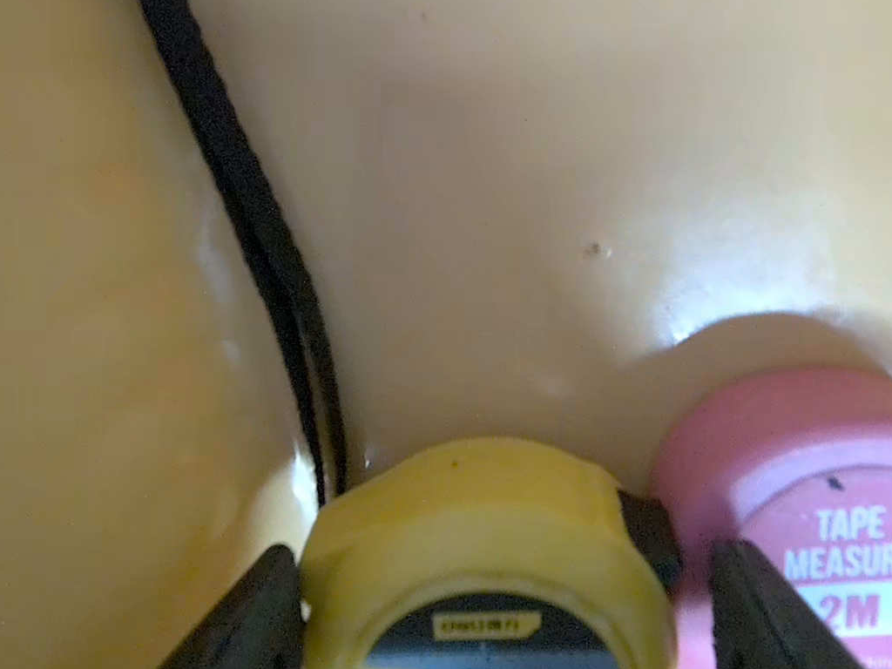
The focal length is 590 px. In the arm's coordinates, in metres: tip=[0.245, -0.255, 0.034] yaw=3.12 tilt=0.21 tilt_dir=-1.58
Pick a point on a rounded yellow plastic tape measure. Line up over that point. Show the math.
Rounded yellow plastic tape measure: pixel (489, 621)
Spot straight below the gripper: (501, 582)
Error right in the image ~ -0.002 m
Error up in the image ~ 0.003 m
Image right, in the arm's axes = (cos(yaw), sin(yaw)) = (cos(3.12), sin(3.12)) = (-1.000, 0.022)
Image up, in the arm's axes = (-sin(yaw), cos(yaw)) = (-0.022, -1.000)
Move = error right * image right + error up * image up = -0.002 * (-1.000, 0.022) + 0.003 * (-0.022, -1.000) = (0.002, -0.003) m
New position = tip + move = (0.245, -0.255) + (0.002, -0.003) = (0.247, -0.258) m
Distance to move = sqrt(0.002**2 + (-0.003)**2) = 0.004 m
Lined up before moving (within 0.02 m)? 0.004 < 0.02, so yes
